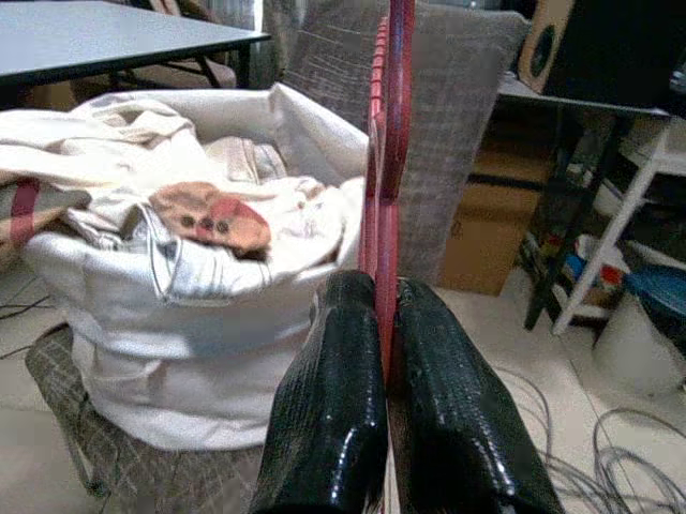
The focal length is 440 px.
Estimate how far the red bar at (398, 108) lies from the spot at (151, 184) in the physical scene. Measure in m. Answer: 0.38 metres.
How far is the spot at (489, 109) from me, looking through this camera in m? Answer: 0.55 metres.
What's the depth to the spot at (631, 402) in m? Answer: 1.06 metres.
Which would the camera see as farther away: the spot at (179, 306) or the red bar at (398, 108)? Answer: The spot at (179, 306).
Give me the range from the camera to the spot at (151, 184). Measure in m. Answer: 0.40 metres.
